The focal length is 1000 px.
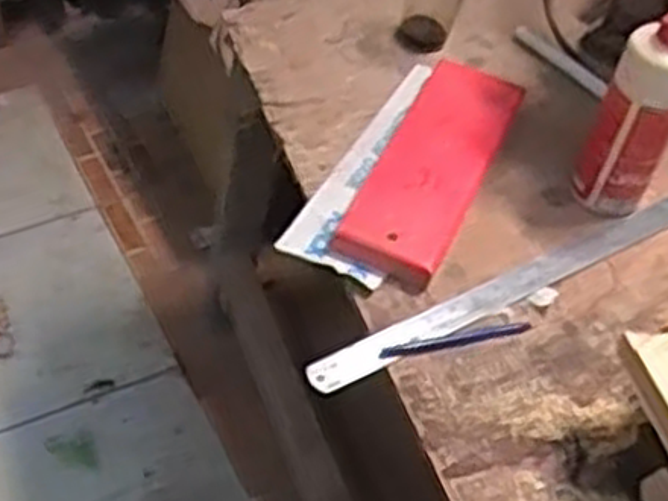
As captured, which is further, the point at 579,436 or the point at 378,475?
the point at 378,475

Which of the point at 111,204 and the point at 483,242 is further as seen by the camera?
the point at 111,204

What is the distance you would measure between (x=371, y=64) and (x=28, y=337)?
33.44 inches

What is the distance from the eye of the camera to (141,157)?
6.319 ft

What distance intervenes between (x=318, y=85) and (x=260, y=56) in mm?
72

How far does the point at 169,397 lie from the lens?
1.607m

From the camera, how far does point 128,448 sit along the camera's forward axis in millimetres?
1548

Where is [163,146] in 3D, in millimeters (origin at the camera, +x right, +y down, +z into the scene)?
(-339, -207, 1975)

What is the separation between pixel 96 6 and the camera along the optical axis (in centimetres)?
215.1

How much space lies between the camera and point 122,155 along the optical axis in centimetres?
194.9

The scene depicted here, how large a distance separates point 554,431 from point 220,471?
0.796 meters

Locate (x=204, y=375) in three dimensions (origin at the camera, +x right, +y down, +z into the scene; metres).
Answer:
(-0.206, 0.198, 1.593)

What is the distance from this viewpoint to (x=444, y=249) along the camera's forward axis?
950 mm

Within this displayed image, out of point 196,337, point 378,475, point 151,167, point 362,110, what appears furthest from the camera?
point 151,167

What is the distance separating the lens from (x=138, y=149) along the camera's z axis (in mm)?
1953

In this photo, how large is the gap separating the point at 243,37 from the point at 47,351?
77.2 centimetres

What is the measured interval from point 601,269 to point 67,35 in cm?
155.1

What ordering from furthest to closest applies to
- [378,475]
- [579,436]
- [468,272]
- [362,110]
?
1. [378,475]
2. [362,110]
3. [468,272]
4. [579,436]

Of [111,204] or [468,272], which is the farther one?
[111,204]

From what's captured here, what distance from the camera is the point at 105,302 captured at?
1.743 meters

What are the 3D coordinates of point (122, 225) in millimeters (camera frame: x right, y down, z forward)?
(-395, -45, 1847)

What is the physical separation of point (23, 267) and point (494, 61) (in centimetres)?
96.5

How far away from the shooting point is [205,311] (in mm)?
1734
